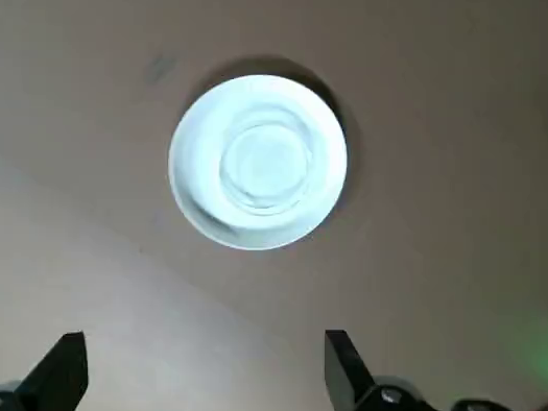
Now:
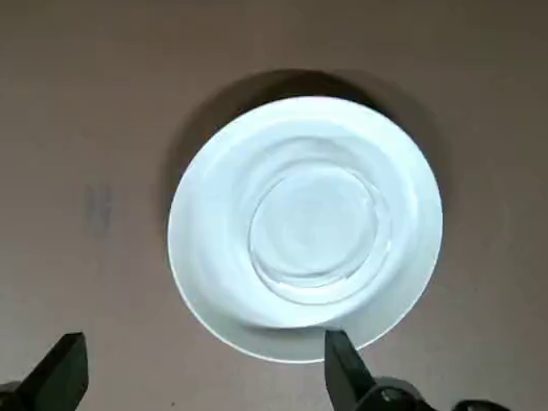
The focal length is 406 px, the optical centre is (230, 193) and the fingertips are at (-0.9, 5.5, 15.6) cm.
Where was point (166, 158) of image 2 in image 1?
[207, 74]
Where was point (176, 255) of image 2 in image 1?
[175, 143]
